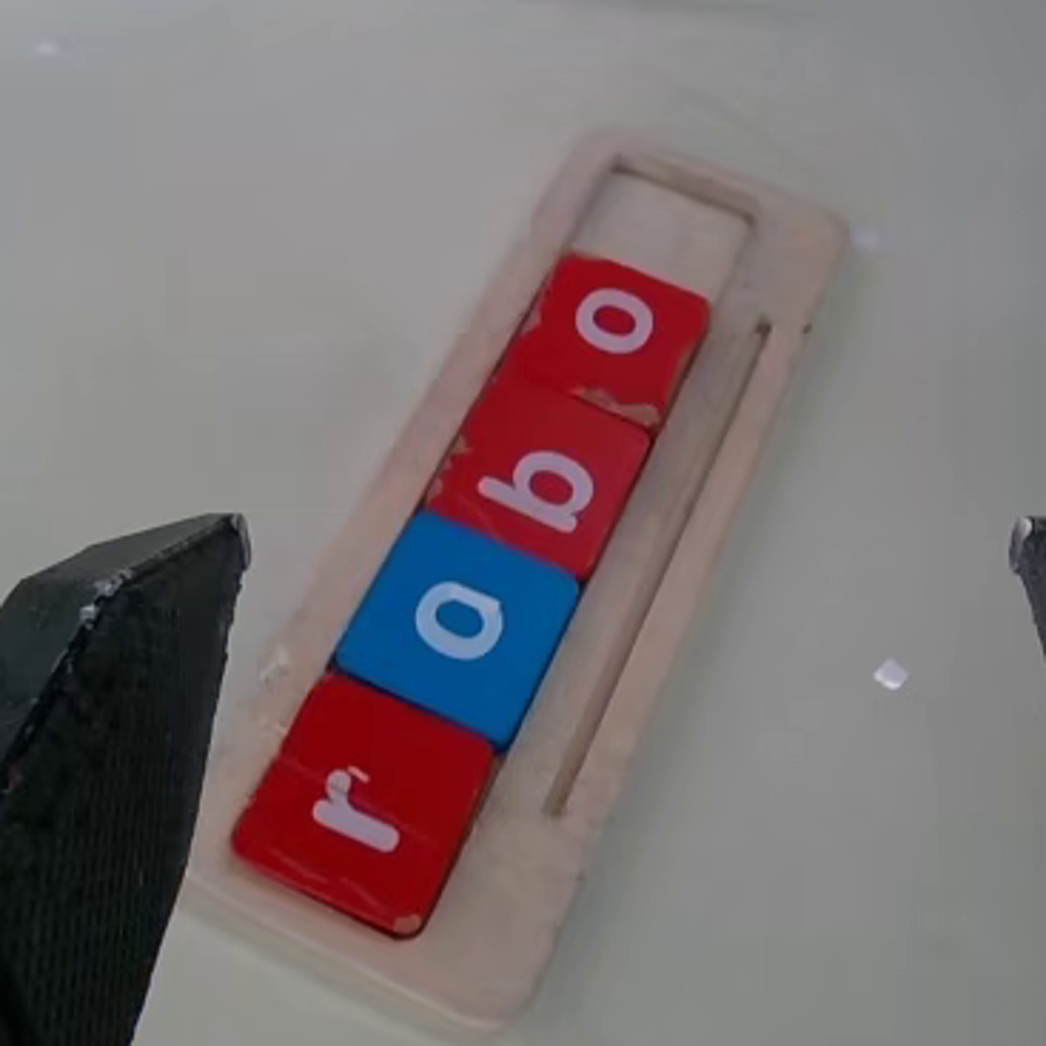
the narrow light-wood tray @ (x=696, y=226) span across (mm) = 59
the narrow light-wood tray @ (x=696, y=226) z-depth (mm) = 225
